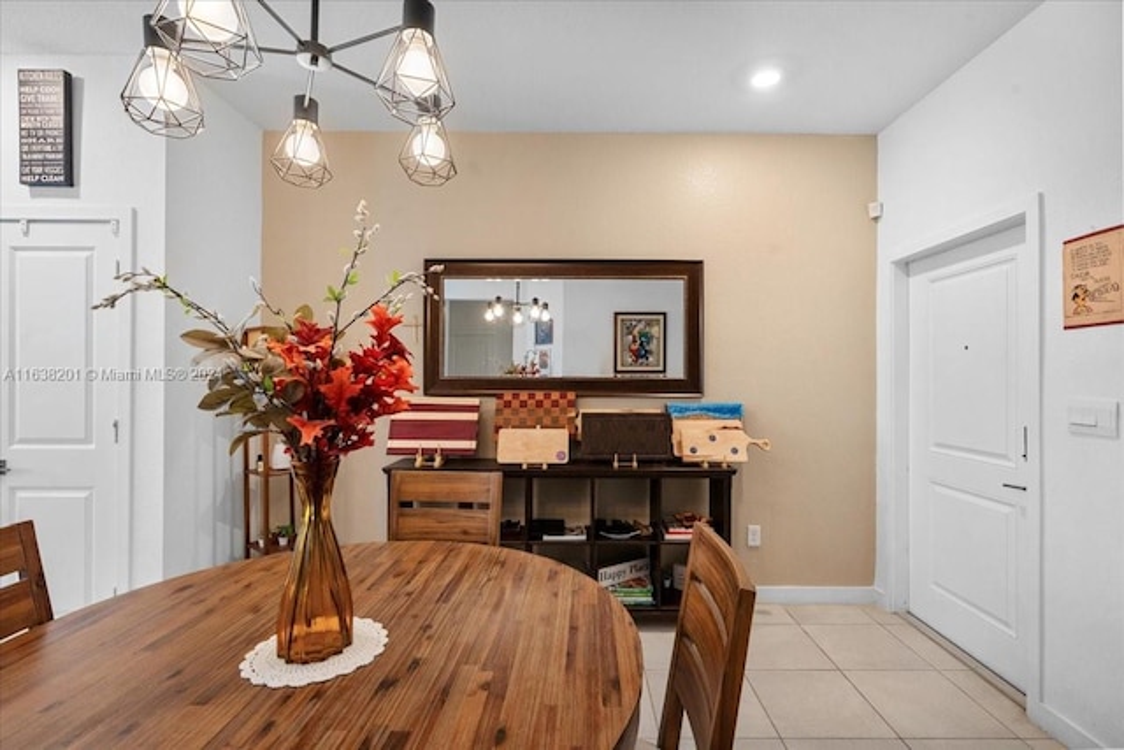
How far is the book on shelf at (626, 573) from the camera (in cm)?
295.9
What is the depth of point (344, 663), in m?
1.000
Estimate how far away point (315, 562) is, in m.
1.025
